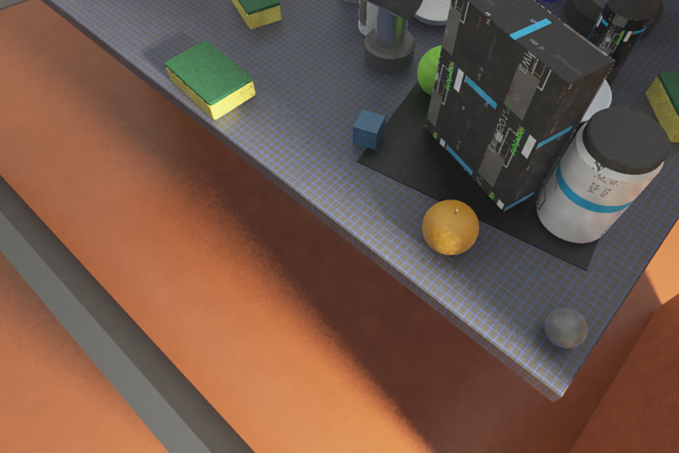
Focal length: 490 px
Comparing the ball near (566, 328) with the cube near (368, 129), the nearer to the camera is the ball.
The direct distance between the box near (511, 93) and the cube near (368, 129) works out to 19 centimeters.
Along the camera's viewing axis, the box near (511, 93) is 50 centimeters out.
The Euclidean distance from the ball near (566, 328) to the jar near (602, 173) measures 16 centimeters.
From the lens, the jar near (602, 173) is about 48 centimeters away.
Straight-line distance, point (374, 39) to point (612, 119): 37 centimeters.
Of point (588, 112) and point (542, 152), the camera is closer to point (542, 152).
